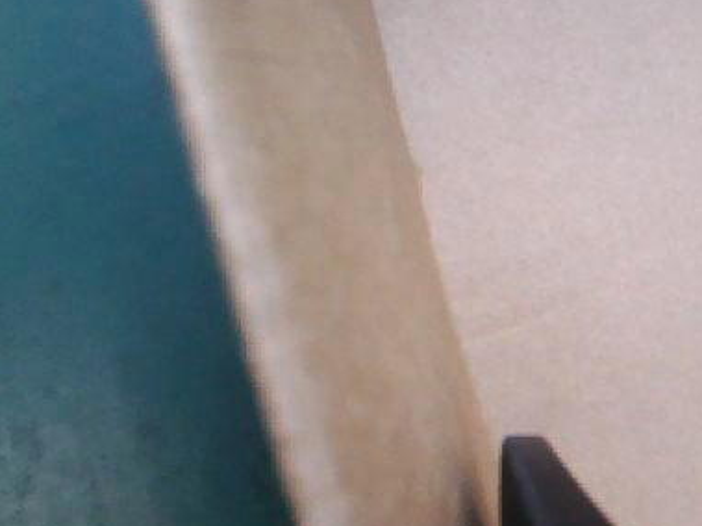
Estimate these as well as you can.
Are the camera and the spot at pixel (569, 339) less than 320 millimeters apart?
Yes.
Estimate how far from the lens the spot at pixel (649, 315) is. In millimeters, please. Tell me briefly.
The spot at pixel (649, 315) sits 169 millimeters from the camera.
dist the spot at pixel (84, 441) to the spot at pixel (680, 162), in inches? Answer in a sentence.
A straight line from the spot at pixel (84, 441) to the spot at pixel (680, 162) would be 4.9 inches long.
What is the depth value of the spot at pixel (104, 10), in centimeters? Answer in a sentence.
In camera coordinates, the spot at pixel (104, 10) has a depth of 17.1 centimeters.
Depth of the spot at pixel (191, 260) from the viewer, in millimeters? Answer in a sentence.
From the viewpoint of this photo, the spot at pixel (191, 260) is 174 millimeters away.
